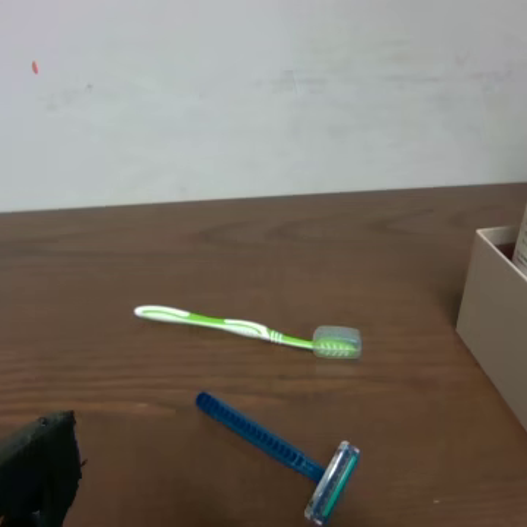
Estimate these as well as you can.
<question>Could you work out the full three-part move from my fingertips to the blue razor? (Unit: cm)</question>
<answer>right 1.9 centimetres, then down 14.6 centimetres, then forward 11.1 centimetres</answer>
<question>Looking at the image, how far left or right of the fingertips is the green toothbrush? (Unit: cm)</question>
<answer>right 3.1 centimetres</answer>
